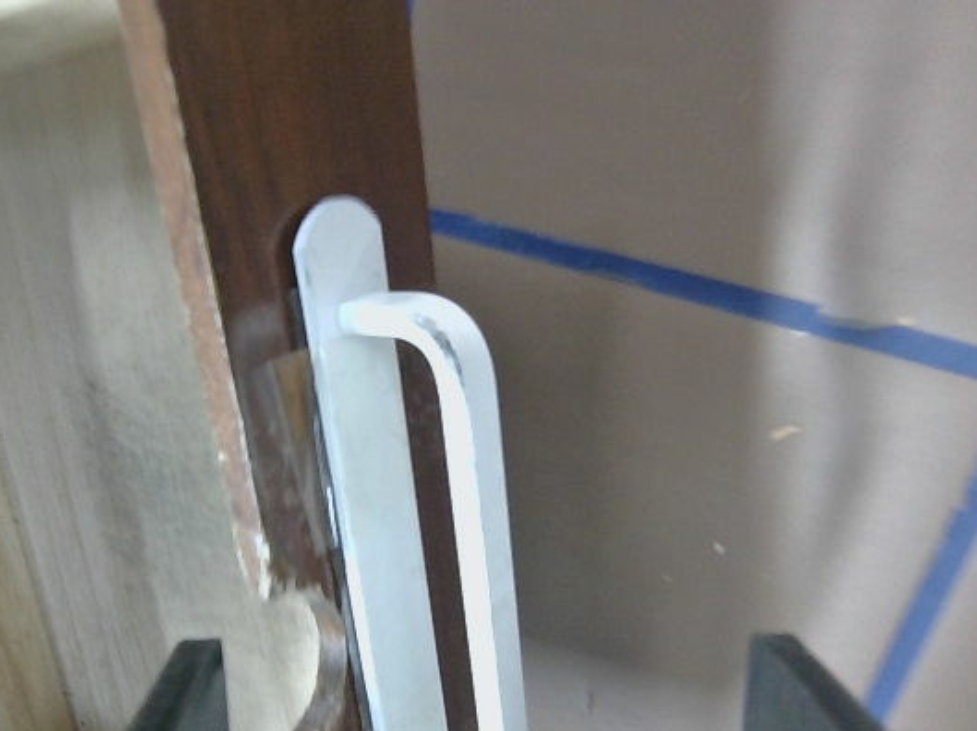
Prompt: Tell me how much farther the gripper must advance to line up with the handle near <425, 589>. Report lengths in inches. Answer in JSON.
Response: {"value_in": 1.5}

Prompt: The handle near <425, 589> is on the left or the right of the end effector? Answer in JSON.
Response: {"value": "left"}

